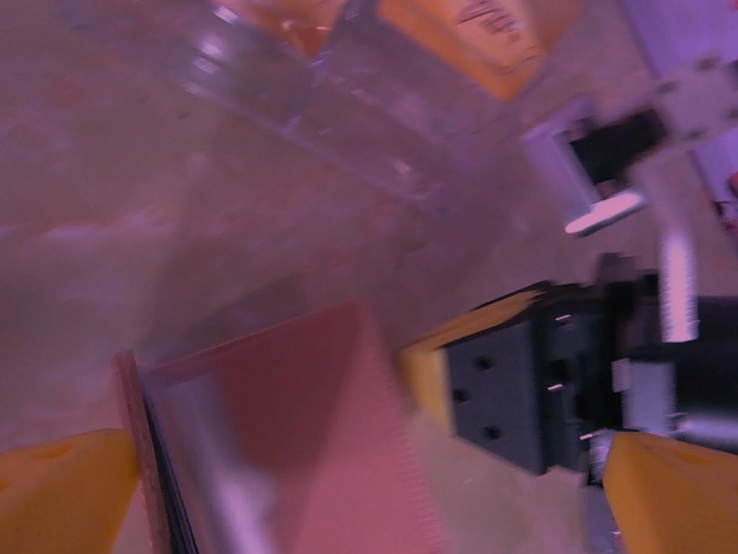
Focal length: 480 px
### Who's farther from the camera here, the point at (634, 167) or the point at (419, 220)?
That's the point at (419, 220).

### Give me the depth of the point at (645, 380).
Close to 123 mm.

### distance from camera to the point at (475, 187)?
It's roughly 294 mm from the lens.

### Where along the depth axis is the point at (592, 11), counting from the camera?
I'd estimate 482 mm.

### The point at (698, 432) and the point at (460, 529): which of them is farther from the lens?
The point at (460, 529) is deeper.

